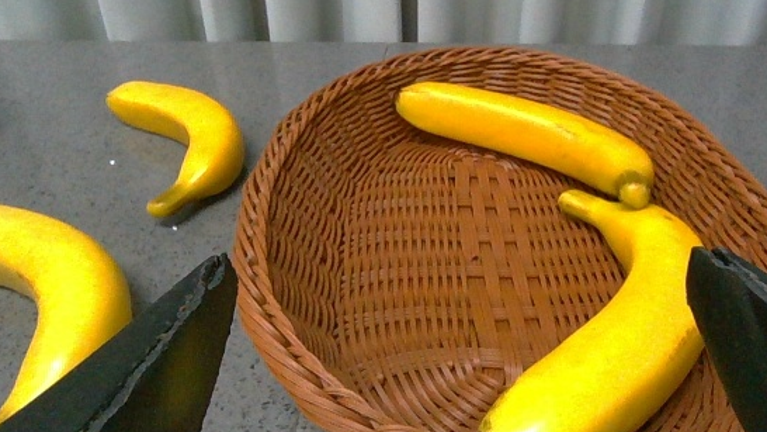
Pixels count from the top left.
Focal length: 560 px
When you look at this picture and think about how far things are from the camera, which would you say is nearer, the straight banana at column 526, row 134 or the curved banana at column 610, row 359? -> curved banana
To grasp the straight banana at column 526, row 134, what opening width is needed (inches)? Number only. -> 1.6
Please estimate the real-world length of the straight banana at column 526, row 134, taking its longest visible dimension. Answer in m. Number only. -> 0.175
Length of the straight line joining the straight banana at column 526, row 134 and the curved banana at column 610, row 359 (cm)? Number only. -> 18.4
